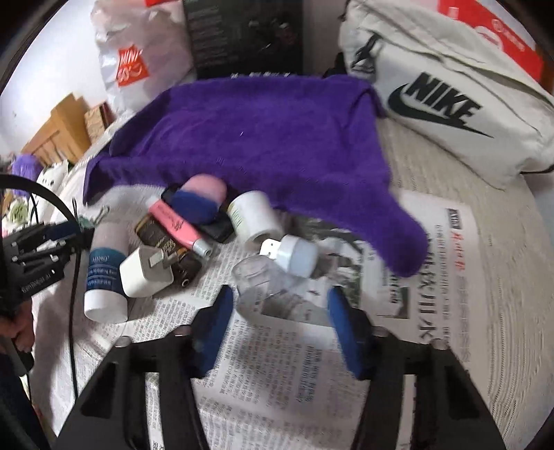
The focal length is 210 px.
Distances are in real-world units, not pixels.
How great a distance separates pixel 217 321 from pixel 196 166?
11.8 centimetres

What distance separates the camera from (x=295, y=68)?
0.280 meters

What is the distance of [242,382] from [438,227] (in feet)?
0.605

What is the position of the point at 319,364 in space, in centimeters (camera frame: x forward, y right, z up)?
(10.6, 2.2, -7.5)

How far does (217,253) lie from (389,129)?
0.252 meters

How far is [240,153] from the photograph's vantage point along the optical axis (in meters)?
0.198

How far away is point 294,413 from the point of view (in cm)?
8.8

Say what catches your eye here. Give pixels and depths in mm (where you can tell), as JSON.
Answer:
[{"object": "blue-and-white bottle", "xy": [104, 277], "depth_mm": 105}, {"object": "white charger", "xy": [147, 273], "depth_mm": 109}, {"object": "USB light", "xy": [298, 254], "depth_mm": 122}, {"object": "clear plastic cap", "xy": [258, 277]}, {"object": "white jar", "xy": [253, 215], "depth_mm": 131}, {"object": "pink tube", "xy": [173, 225], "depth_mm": 150}]

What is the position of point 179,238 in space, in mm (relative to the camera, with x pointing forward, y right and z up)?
(145, -75, -2)

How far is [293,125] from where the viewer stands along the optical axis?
0.220 m

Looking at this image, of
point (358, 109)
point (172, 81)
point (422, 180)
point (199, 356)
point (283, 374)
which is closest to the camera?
point (199, 356)

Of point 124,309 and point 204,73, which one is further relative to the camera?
point 204,73

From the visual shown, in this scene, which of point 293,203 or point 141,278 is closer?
point 141,278

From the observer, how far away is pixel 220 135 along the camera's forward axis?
220 mm

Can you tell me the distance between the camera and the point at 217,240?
147 millimetres

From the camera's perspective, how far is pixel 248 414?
0.288 feet

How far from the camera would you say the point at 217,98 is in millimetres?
272

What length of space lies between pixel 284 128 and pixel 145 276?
0.654 ft
